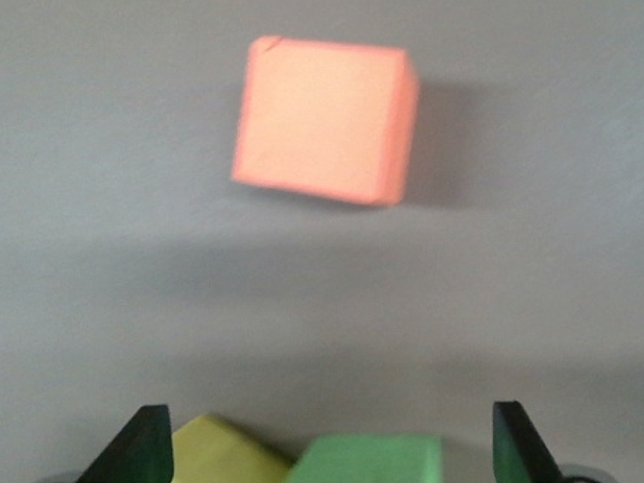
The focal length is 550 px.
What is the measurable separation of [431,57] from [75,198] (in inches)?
8.38

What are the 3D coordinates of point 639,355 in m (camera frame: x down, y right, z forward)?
(0.052, 0.144, 0.238)

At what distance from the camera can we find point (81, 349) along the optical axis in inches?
12.80

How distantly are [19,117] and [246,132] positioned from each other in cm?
18.3

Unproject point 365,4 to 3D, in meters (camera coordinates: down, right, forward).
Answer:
(-0.118, 0.022, 0.266)

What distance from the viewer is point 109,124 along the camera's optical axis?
312 mm

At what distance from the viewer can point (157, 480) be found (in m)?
0.15

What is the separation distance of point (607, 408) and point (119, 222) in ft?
0.88

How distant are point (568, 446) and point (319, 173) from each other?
0.17 meters

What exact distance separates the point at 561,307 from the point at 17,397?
309 millimetres

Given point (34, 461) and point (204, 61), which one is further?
point (34, 461)

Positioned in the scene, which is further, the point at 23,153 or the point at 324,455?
the point at 23,153

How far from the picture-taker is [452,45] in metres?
0.26

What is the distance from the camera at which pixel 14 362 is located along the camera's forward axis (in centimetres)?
33.9

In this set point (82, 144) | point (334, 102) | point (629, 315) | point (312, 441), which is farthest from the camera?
point (82, 144)

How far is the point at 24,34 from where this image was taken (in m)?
0.33

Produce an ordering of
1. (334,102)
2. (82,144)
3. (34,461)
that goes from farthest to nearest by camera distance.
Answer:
(34,461)
(82,144)
(334,102)

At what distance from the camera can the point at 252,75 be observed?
0.22 m

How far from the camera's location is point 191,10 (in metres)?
0.29

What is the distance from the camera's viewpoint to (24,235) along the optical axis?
333 millimetres

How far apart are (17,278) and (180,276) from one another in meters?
0.11

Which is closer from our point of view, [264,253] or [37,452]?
[264,253]

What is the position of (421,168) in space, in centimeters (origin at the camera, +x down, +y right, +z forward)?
(-3.6, 4.9, 26.2)
